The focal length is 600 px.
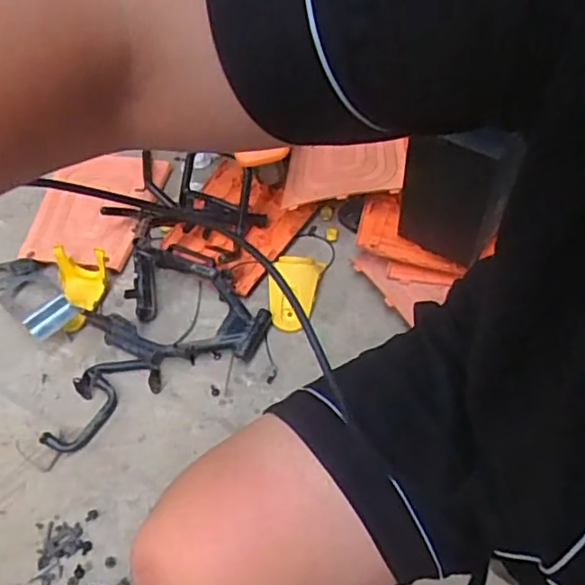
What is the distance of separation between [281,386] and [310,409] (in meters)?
0.579

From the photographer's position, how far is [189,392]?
108.1cm

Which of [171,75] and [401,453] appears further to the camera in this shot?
[401,453]

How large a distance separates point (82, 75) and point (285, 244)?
3.452 ft

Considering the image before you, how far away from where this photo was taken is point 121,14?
223 millimetres

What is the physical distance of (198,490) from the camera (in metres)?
0.437

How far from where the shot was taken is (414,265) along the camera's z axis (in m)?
1.156

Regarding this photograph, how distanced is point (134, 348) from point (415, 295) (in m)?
0.536

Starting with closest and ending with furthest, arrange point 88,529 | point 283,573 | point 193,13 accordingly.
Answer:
point 193,13 < point 283,573 < point 88,529

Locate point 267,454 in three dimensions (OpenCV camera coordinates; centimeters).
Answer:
(-1.9, 12.2, 44.9)

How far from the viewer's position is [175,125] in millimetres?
256

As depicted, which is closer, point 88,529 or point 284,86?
point 284,86

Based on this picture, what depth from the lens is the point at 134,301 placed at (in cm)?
119.5

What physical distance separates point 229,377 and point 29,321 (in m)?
0.398

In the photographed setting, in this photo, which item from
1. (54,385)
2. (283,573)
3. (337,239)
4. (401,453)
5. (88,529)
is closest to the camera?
(283,573)

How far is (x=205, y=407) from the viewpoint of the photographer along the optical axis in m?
1.060

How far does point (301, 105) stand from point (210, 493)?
292 millimetres

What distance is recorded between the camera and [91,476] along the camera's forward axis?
3.264 ft

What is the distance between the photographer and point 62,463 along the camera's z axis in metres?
1.010

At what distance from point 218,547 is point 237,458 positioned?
0.215 ft

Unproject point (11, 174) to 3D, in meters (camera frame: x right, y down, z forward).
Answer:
(-0.114, -0.048, 0.241)

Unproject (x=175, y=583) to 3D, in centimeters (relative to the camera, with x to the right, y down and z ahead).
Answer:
(-8.0, 19.9, 40.9)

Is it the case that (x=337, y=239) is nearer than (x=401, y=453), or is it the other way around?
(x=401, y=453)
